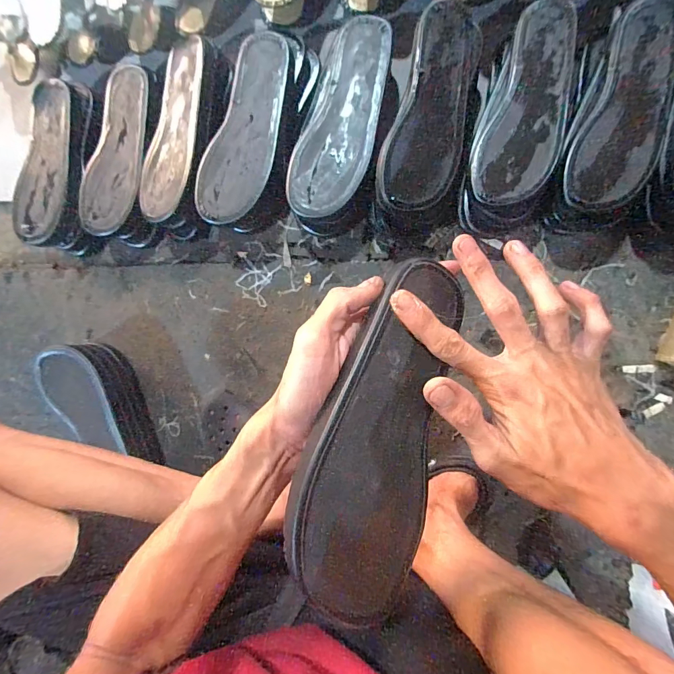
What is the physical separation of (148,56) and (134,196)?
0.236 m

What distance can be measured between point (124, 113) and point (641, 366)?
80.0 centimetres

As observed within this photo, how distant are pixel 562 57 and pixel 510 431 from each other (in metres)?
0.442

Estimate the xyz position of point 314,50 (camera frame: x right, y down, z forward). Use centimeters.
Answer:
(-3.1, -38.8, 51.6)

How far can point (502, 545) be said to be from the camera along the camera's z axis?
0.541m

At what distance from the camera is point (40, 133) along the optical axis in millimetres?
568

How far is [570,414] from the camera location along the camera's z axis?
24.0 centimetres

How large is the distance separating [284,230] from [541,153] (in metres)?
0.337

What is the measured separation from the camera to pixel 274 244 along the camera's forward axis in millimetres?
565

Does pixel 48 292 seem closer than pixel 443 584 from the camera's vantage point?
No

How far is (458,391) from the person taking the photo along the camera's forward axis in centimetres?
24.0

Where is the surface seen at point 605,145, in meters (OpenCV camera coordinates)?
(0.303, -0.216, 0.429)

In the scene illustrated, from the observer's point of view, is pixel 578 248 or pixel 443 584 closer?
pixel 443 584

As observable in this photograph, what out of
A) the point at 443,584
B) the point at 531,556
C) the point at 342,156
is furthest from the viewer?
the point at 531,556

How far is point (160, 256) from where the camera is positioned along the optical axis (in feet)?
2.045

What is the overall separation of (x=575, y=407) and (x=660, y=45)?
1.488ft

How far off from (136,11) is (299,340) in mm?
662

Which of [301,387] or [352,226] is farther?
[352,226]

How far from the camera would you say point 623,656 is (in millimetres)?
215

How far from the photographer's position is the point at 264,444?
26.4cm

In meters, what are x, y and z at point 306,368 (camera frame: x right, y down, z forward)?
(-0.019, 0.020, 0.236)

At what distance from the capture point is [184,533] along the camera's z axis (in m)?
0.281

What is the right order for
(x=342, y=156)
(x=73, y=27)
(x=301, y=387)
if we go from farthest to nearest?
(x=73, y=27) > (x=342, y=156) > (x=301, y=387)
